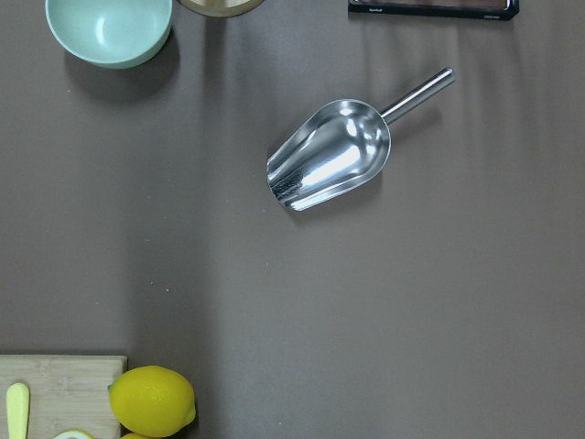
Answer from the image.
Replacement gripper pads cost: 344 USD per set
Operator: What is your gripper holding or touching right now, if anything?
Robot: Nothing that can be seen.
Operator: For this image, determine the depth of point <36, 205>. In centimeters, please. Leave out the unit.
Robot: 48.5
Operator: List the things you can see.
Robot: Metal scoop, pale green bowl, lemon, wooden board, yellow handle, partly visible black-edged object, partly visible round beige object
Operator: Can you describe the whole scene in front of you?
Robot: A shiny metal scoop lies on a plain grey-brown surface. A pale green bowl and parts of two other objects are along the top edge. At the bottom left, a lemon sits by a light wooden board with a yellow-handled item on it.
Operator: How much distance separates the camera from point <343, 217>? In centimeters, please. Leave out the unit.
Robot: 49.9
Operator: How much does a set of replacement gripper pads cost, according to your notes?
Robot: 344 USD
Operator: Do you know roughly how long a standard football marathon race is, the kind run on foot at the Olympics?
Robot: An Olympic marathon is about 42.2 kilometres long.
